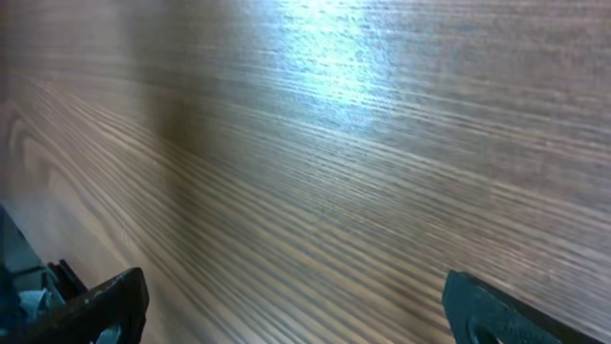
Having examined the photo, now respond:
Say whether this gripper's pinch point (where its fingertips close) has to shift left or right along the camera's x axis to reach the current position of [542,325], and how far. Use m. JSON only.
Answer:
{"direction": "right", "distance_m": 0.048}

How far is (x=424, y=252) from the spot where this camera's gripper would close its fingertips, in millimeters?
65

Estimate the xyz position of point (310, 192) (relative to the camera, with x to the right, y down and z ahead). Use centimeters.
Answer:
(0.4, 1.1, 16.6)

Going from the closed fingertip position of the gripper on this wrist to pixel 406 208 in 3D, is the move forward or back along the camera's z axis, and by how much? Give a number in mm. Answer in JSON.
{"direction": "forward", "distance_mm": 41}

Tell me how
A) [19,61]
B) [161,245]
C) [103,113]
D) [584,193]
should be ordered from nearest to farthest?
[584,193] < [161,245] < [103,113] < [19,61]

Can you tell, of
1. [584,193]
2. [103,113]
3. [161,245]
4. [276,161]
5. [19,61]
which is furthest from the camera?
[19,61]

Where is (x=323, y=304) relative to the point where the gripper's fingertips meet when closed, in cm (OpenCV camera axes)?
(1.1, 3.7, 7.3)

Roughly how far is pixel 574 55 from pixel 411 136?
5.7cm

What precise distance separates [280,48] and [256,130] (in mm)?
49

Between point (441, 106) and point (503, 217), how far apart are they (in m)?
0.05

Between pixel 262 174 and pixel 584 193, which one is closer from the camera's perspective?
pixel 584 193

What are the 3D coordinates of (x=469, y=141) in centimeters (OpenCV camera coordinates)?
(6.4, -1.1, 11.9)

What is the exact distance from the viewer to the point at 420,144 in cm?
13.0

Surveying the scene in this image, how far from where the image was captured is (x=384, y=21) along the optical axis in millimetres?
135

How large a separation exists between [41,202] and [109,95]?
30.0 cm

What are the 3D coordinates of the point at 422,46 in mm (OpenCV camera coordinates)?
(49, -51, 126)

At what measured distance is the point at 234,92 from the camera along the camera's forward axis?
0.638ft

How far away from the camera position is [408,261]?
0.451 feet

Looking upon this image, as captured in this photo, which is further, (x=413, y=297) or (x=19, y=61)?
(x=19, y=61)

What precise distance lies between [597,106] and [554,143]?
0.60 inches

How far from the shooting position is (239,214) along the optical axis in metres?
0.20

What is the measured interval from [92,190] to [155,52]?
0.640 feet

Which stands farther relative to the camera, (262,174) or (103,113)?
(103,113)

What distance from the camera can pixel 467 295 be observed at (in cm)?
8.4

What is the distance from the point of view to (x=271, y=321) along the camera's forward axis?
0.19 m

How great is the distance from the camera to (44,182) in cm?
45.3

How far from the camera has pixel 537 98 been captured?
0.10 m
